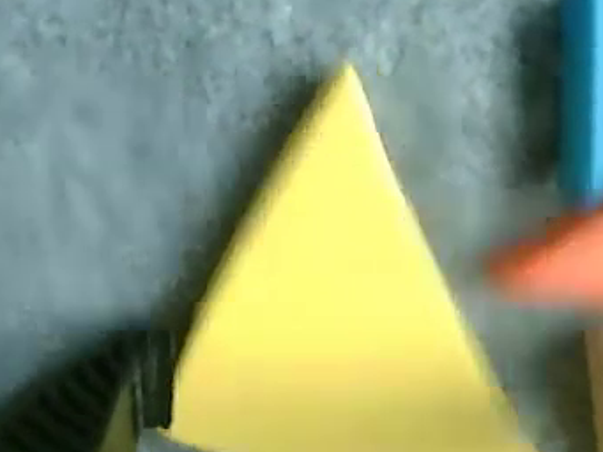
Query: How far is the yellow triangle at (349, 315) from me, looking through this camera?
[a] 0.11 meters [b] 0.22 meters [c] 0.05 meters
Result: [a] 0.11 meters
Query: How far is point (552, 422) from me, looking through this camera?
[a] 0.03 meters [b] 0.06 meters [c] 0.26 meters [d] 0.12 meters
Result: [d] 0.12 meters
Query: How far is point (308, 182) from me, looking through this camera?
[a] 0.19 meters [b] 0.06 meters [c] 0.03 meters [d] 0.10 meters
Result: [d] 0.10 meters
Query: How far is point (602, 66) from me, looking through this camera?
[a] 0.10 meters [b] 0.50 meters [c] 0.17 meters [d] 0.29 meters
Result: [a] 0.10 meters
Query: How far is point (290, 20) from me, looking through this camera?
[a] 0.06 meters [b] 0.10 meters [c] 0.16 meters
Result: [b] 0.10 meters
Query: How far is point (290, 288) from me, looking through this camera?
[a] 0.11 meters [b] 0.06 meters [c] 0.03 meters [d] 0.02 meters
Result: [a] 0.11 meters
Query: Tell me if point (144, 267) is beyond 0.05 meters from the camera.
[a] No [b] Yes
Result: [b] Yes
